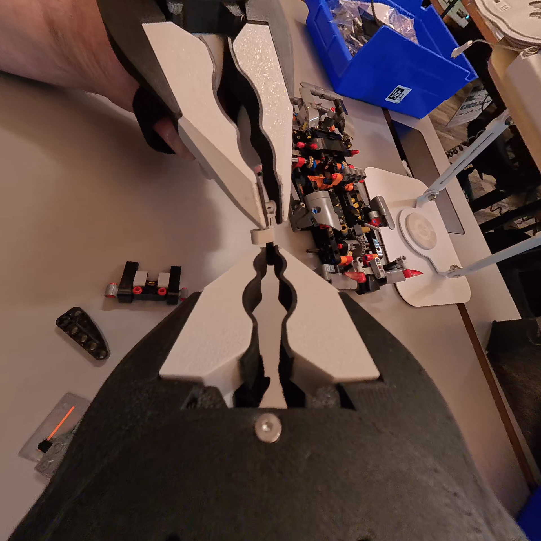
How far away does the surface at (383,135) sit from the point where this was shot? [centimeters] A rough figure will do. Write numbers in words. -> Forty-three centimetres.
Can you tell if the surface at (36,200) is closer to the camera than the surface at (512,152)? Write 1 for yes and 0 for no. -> 1
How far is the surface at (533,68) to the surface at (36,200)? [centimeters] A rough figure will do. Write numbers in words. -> Forty-five centimetres.
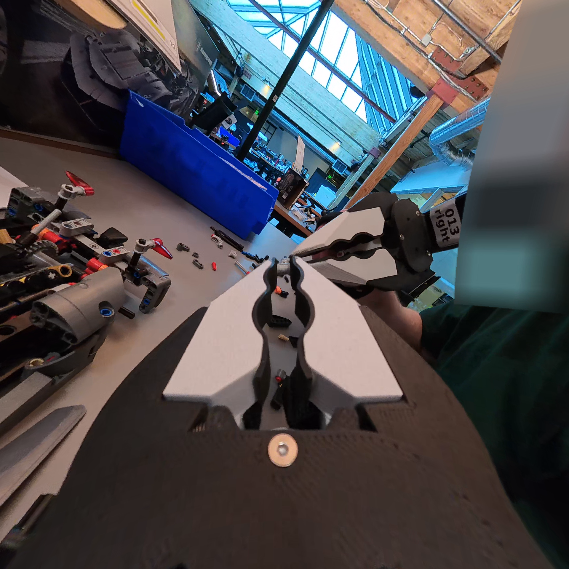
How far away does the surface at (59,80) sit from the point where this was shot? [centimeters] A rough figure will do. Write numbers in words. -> Twenty-nine centimetres.
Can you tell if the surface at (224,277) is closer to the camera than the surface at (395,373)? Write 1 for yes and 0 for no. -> 0
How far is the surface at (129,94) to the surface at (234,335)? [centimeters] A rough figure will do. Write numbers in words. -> Forty-nine centimetres.
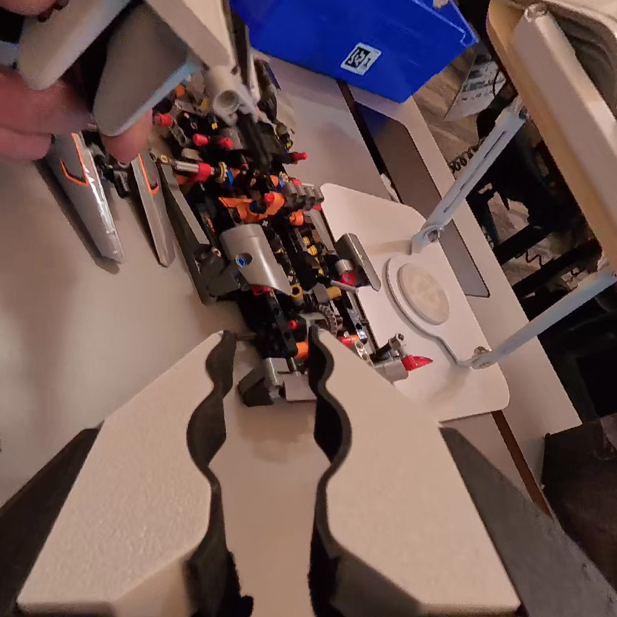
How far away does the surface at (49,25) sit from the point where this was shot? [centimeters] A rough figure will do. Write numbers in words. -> Fifteen centimetres.
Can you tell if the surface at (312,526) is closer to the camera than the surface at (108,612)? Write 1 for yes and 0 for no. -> 0
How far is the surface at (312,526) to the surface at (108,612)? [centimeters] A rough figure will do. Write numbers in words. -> Twenty-one centimetres.
